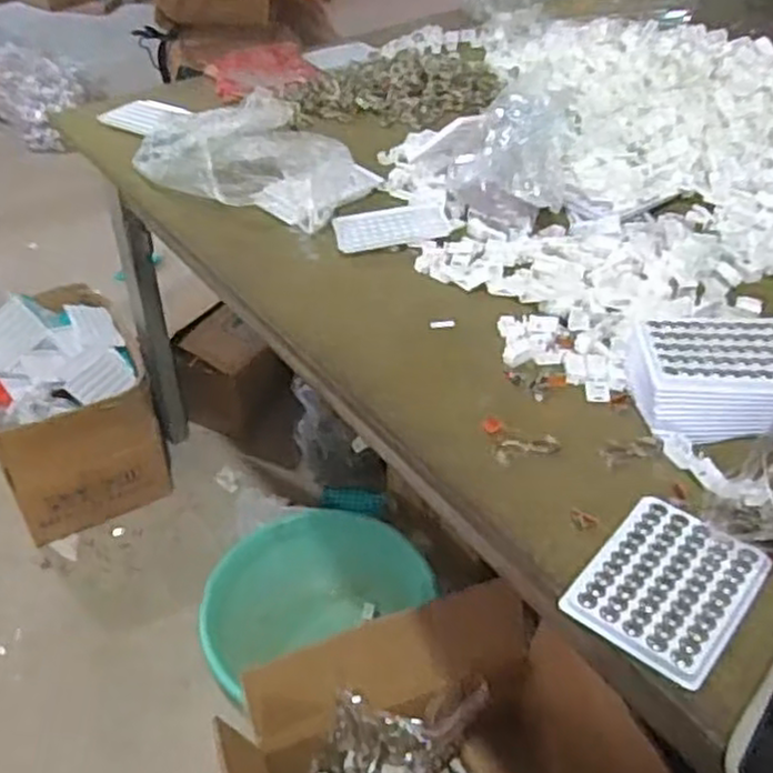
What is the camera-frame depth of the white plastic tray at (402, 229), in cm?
93.7
